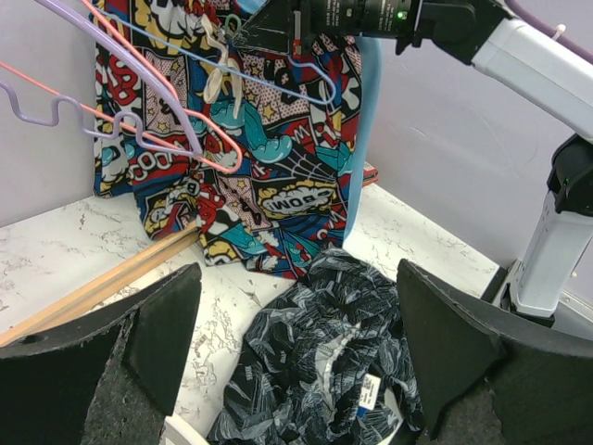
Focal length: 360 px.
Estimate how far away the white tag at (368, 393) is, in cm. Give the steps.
Physical size ≈ 4.5 cm
Endpoints: (366, 408), (372, 376)
Apparent size = √((372 - 366)² + (408 - 376)²) = 33 px
Depth = focal length × physical size / apparent size = 360 × 4.5 / 33 = 49.1 cm
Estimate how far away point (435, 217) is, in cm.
95.3
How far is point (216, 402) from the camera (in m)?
0.506
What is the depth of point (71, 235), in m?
0.657
